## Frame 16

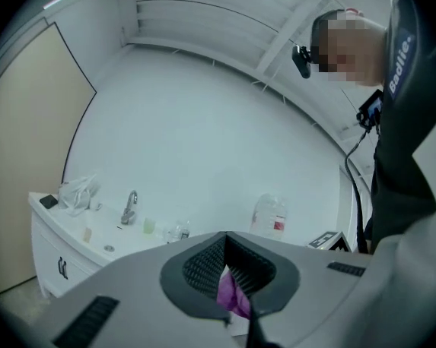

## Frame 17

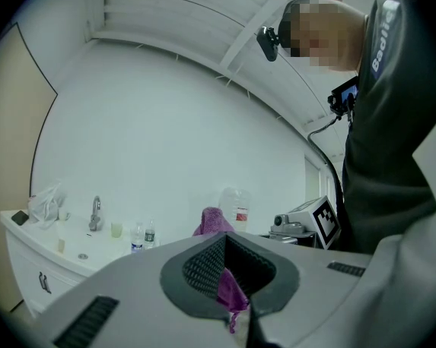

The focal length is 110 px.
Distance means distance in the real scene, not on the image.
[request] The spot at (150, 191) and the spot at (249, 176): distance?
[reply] 103.5cm
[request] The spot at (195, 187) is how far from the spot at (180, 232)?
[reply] 42.3cm
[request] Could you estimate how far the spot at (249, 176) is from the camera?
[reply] 132.6cm
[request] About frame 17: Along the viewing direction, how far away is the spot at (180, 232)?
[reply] 91.2cm
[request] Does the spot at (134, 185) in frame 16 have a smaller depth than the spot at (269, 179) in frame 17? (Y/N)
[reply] Y
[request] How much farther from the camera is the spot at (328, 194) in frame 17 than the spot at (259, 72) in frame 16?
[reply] 139.0cm
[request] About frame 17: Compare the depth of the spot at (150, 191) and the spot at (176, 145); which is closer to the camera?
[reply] the spot at (150, 191)
